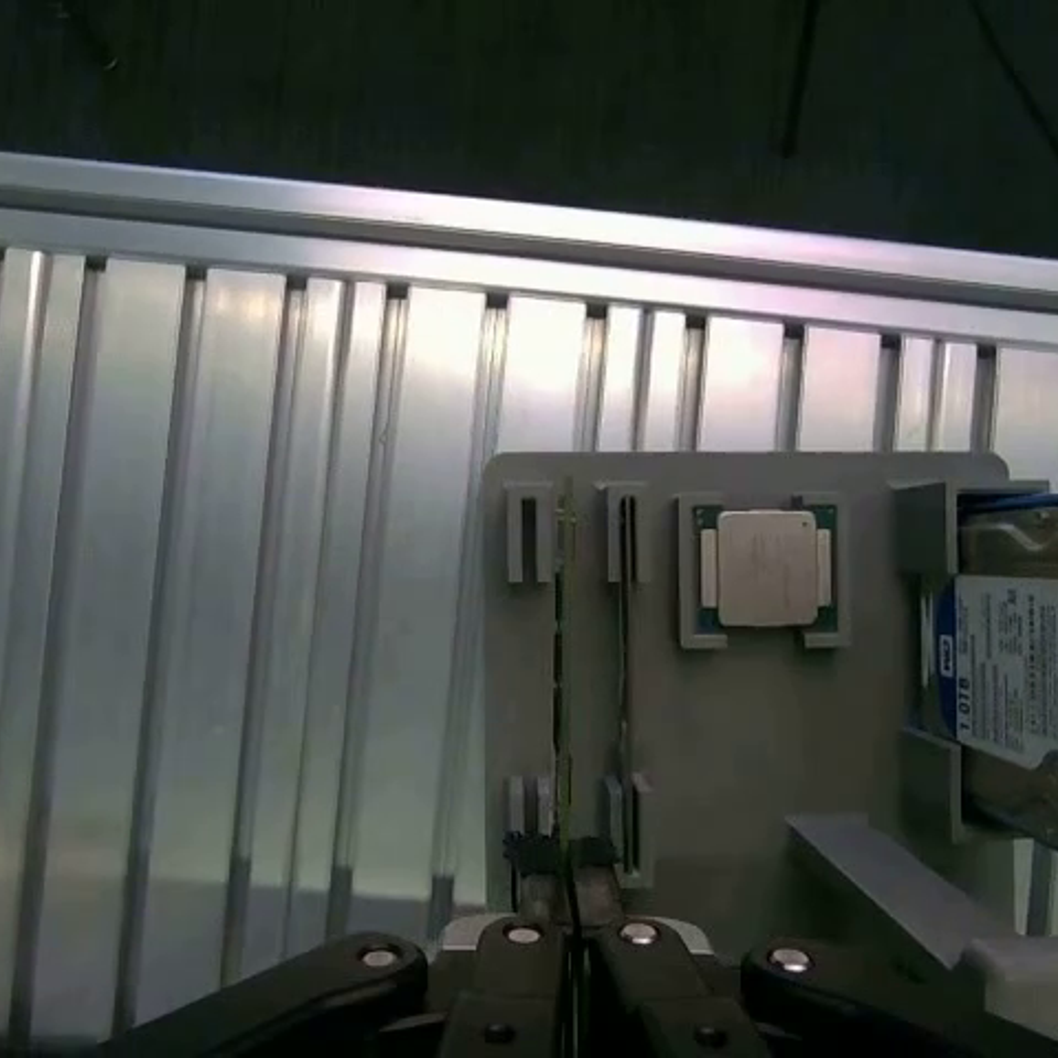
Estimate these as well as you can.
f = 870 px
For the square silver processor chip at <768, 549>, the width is 3.8 centimetres.
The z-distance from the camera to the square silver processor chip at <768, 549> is 32.3 centimetres.
